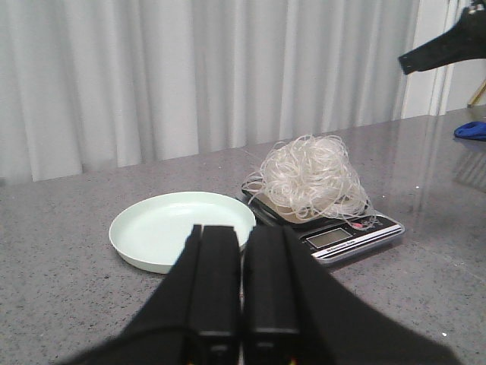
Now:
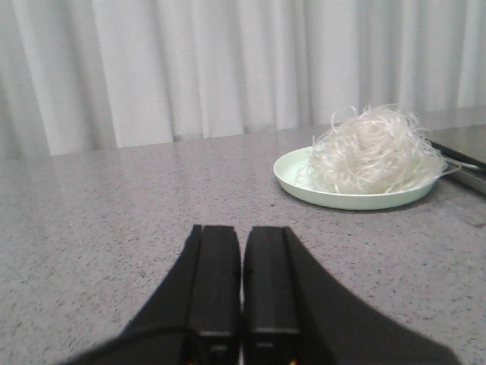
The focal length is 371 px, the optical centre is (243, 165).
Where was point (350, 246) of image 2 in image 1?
hidden
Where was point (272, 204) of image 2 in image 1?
[107, 277]
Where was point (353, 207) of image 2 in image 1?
hidden
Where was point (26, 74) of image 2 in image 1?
out of view
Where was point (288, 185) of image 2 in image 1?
[123, 256]
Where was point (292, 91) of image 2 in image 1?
[132, 129]
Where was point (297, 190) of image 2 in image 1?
[131, 261]
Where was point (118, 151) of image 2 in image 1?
out of view
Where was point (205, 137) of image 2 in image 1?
[34, 180]
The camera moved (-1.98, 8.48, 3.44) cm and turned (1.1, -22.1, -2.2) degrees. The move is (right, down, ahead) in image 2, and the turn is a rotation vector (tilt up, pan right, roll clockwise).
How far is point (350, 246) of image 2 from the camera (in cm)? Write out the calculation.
Same point in image 1: hidden, so can't triangulate
Estimated depth ~ 30.7 cm
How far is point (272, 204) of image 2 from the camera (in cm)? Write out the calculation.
Same point in image 1: (107, 277)
Lens distortion: small
Without the rotation = (107, 277) rotated by (-1.1, 22.1, 2.2) degrees = (251, 275)
Parallax in y = 275 - 204 = 71 px
Pixels from centre = 275 - 165 = 110 px
Depth = (focal length * move down - pixels from centre * move ahead) / parallax = (371 * 8.48 - 110 * 3.44) / 71 = (3146.08 - 378.4) / 71 = 2767.68 / 71 = 39.0 cm
